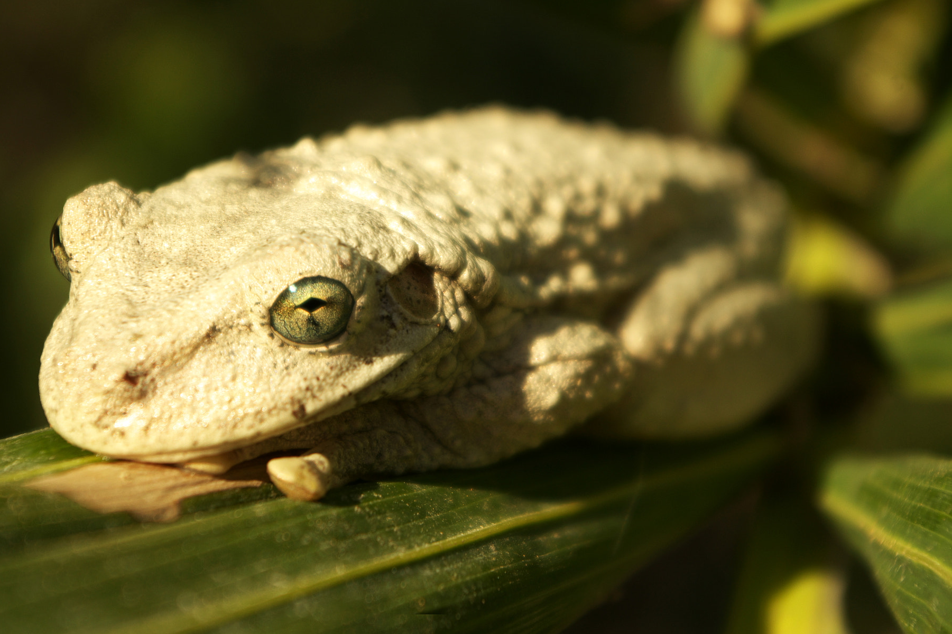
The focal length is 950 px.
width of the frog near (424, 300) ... 3 cm.
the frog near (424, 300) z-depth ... 8 cm.
